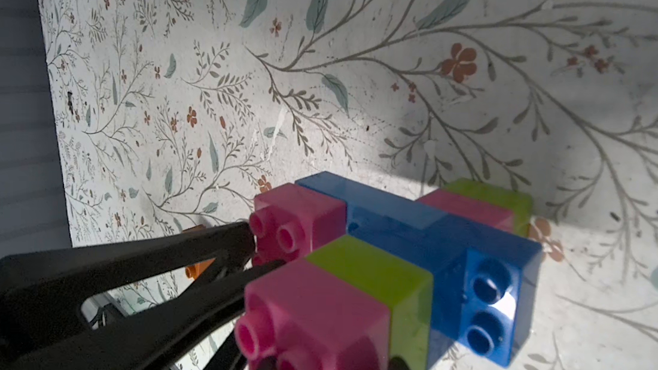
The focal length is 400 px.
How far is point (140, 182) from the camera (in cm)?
44.3
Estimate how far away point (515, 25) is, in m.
0.158
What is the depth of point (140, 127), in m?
0.421
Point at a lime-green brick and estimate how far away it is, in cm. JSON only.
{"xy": [368, 267], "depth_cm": 10.9}
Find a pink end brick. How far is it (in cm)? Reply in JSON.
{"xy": [301, 218], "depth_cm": 14.4}
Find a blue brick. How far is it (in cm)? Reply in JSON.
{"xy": [484, 263], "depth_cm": 11.7}
